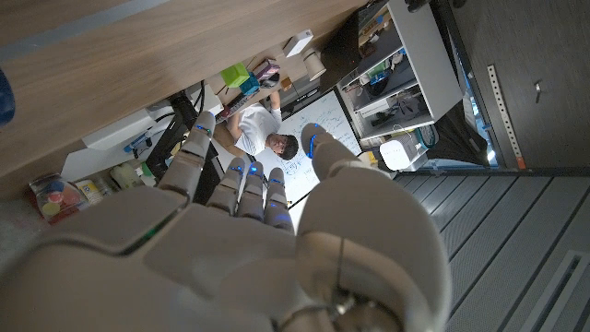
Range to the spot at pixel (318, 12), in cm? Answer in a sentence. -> Along the camera's viewing axis, the spot at pixel (318, 12) is 54.1 cm out.
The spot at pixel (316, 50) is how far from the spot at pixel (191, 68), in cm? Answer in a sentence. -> Measured in 3D, the distance from the spot at pixel (191, 68) to the spot at pixel (316, 50) is 74.8 cm.
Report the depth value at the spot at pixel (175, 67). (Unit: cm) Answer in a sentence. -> The spot at pixel (175, 67) has a depth from the camera of 39.4 cm.
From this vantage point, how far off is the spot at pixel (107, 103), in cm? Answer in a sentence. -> Along the camera's viewing axis, the spot at pixel (107, 103) is 37.0 cm out.
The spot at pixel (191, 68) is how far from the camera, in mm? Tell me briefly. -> The depth of the spot at pixel (191, 68) is 429 mm.
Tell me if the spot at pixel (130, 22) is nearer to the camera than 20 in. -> Yes.
